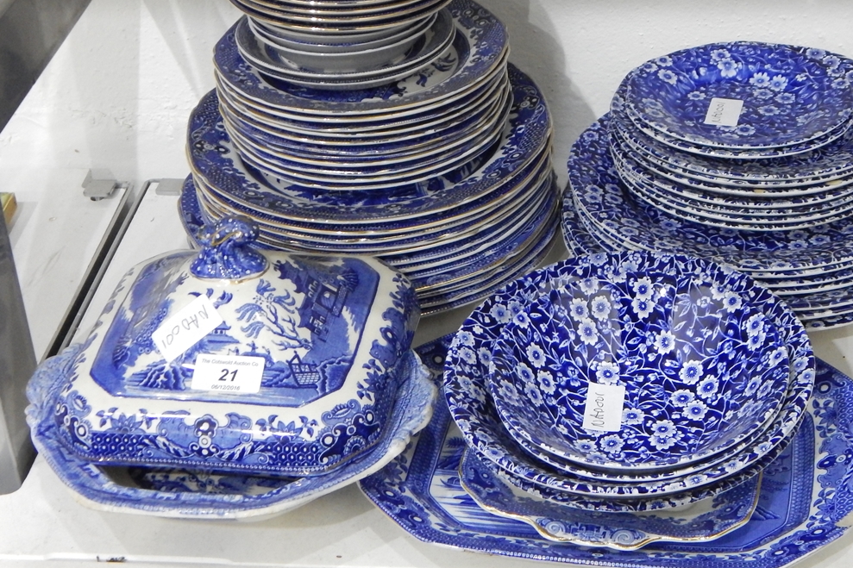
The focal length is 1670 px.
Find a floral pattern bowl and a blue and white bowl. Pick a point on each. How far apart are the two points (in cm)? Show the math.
Floral pattern bowl: at (649, 365), depth ≈ 115.8 cm
Blue and white bowl: at (238, 360), depth ≈ 106.3 cm
Gap in the image plane ≈ 26.9 cm
Depth gap = 115.8 − 106.3 = 9.5 cm
Straight-line distance = √(gap in the image plane² + depth gap²) = √(26.9² + 9.5²) = 28.5 cm
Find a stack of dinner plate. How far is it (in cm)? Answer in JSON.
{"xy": [369, 100], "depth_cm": 116.2}
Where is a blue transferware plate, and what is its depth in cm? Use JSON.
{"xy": [741, 552], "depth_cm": 105.4}
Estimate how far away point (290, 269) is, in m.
1.10
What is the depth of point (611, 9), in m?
1.35
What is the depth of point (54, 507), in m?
1.12
